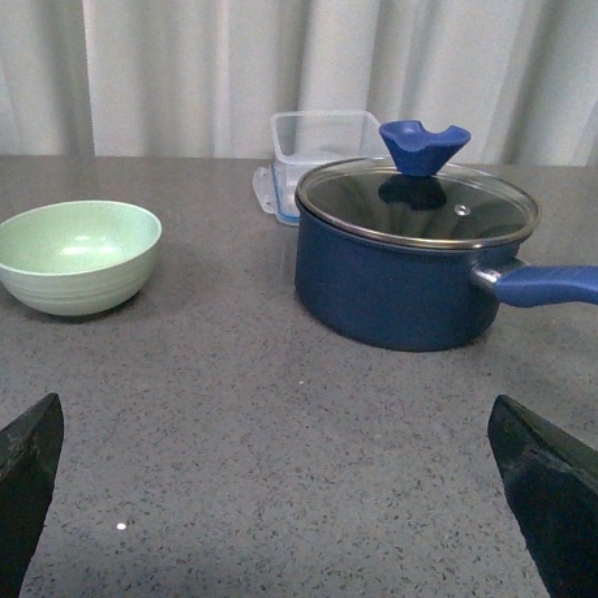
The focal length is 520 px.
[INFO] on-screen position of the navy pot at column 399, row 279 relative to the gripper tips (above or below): above
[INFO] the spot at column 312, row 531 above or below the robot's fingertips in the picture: below
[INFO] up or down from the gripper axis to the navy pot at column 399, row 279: down
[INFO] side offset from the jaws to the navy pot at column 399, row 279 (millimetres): 104 to the right
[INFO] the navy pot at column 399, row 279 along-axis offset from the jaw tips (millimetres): 216
